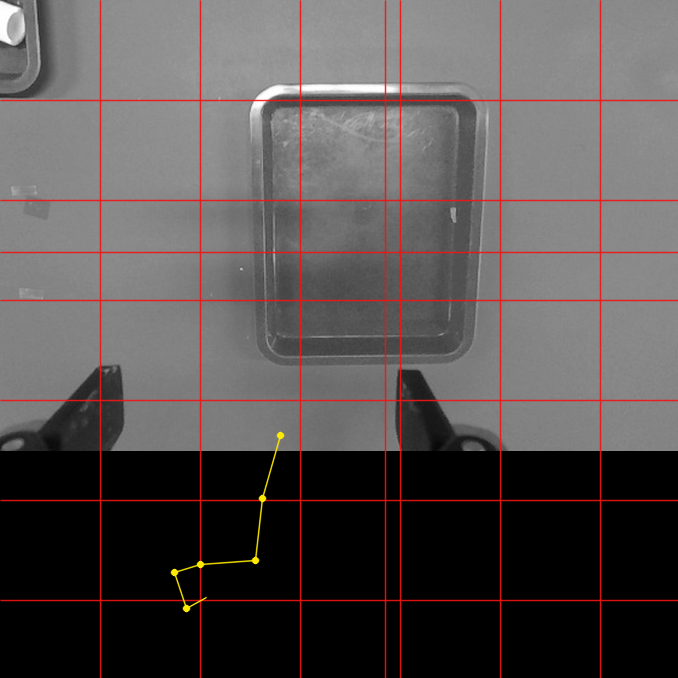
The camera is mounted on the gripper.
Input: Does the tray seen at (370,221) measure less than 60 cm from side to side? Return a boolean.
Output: True
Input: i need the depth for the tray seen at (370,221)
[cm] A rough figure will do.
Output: 56
